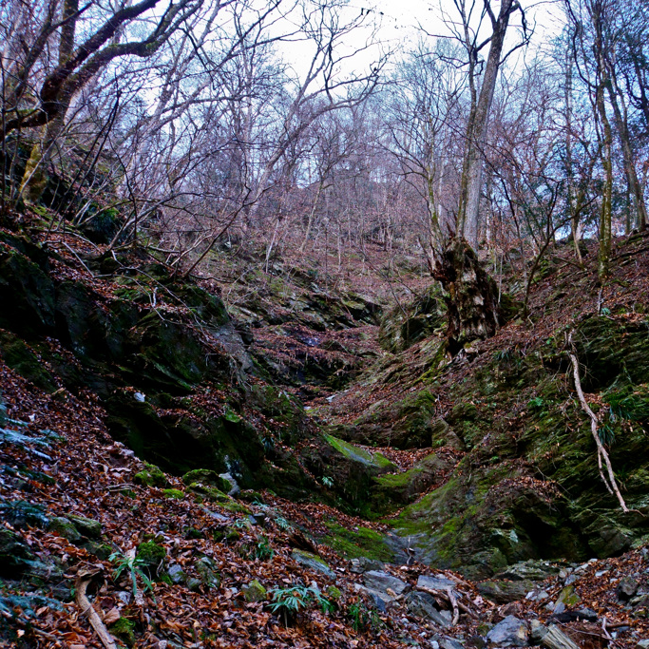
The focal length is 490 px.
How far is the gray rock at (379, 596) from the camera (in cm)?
535.9
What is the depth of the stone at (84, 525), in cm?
332.6
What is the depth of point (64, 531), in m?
3.139
